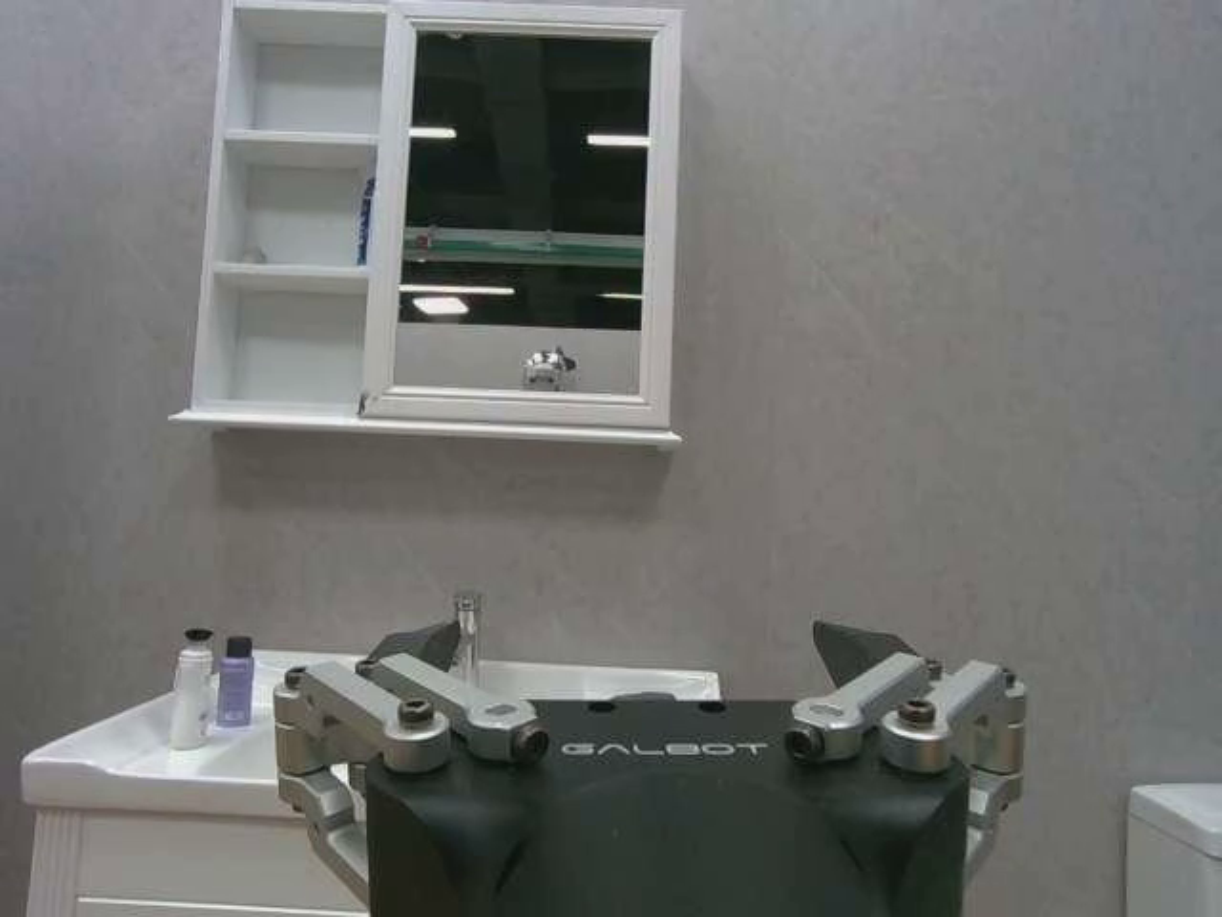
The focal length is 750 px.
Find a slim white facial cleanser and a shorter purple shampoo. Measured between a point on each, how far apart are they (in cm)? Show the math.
Slim white facial cleanser: pixel (189, 688), depth ≈ 92.0 cm
Shorter purple shampoo: pixel (237, 679), depth ≈ 102.2 cm
Gap in the image plane ≈ 2.0 cm
Depth gap = 102.2 - 92.0 = 10.2 cm
Straight-line distance = √(gap in the image plane² + depth gap²) = √(2.0² + 10.2²) = 10.4 cm
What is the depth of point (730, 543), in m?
1.20
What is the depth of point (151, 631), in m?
1.21
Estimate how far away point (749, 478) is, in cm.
120.4
